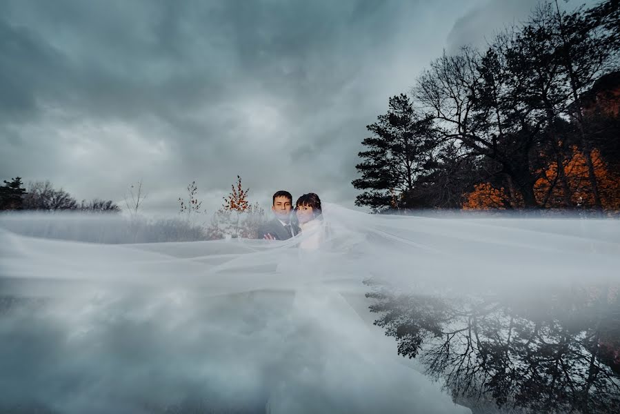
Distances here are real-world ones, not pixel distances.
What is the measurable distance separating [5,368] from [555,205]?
18.8 meters

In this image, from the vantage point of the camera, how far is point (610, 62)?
28.5 ft

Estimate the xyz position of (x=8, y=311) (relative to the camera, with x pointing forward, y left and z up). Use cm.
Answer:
(156, 203, -71)

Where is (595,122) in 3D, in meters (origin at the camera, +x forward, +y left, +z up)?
(9.95, -12.30, 3.64)

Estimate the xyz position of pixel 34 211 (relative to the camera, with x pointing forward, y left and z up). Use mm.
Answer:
(4695, 5593, -91)

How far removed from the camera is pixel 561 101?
9.72 meters

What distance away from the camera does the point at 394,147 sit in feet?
63.6

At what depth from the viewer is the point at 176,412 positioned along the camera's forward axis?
1.01 metres

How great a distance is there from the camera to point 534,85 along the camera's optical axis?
10109mm

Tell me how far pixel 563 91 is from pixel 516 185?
451 cm

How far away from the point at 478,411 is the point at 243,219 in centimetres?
1285

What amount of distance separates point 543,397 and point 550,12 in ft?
50.1

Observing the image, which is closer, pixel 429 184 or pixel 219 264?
pixel 219 264

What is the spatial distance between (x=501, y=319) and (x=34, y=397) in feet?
8.93

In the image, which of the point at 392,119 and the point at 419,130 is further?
the point at 392,119

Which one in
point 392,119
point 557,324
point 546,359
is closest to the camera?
point 546,359

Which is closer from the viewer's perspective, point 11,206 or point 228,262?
point 228,262

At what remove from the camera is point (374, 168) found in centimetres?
2073

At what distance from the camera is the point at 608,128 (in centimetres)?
982

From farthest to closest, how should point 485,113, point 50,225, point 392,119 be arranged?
point 392,119, point 485,113, point 50,225

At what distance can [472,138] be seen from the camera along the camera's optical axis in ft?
37.1

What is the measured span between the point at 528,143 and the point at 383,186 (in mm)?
10468

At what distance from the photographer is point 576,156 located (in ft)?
41.1
